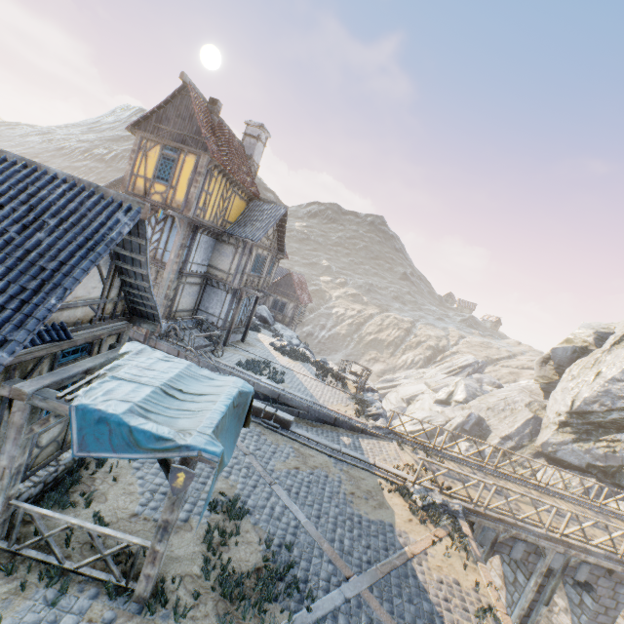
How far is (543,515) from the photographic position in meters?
13.4

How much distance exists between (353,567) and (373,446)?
731cm

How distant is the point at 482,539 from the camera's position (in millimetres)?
11883

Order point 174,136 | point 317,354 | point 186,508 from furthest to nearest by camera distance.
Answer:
1. point 317,354
2. point 174,136
3. point 186,508

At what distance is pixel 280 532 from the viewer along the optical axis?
25.6 feet

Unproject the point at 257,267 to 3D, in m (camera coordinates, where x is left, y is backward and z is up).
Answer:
(3.68, -21.23, 3.02)

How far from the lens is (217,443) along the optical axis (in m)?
5.23

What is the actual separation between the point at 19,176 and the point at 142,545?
688 cm

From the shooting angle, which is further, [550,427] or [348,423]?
[550,427]

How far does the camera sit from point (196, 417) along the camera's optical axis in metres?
5.79

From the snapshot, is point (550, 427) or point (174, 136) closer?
point (174, 136)

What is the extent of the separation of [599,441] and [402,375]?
31451 mm

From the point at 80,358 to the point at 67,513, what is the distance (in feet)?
10.3

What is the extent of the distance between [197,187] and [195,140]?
2279mm

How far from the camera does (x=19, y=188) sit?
553cm

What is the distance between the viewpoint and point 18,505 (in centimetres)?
525

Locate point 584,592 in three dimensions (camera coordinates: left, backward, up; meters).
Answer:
(-11.31, -12.95, -11.63)

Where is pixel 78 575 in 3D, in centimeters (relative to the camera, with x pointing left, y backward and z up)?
(406, -542, -458)

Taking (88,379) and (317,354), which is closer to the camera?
(88,379)

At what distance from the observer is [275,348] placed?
24531mm

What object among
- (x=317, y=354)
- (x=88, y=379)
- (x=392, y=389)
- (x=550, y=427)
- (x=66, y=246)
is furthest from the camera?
(x=317, y=354)

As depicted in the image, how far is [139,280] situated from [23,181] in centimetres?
265

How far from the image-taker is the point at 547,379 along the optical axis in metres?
35.6
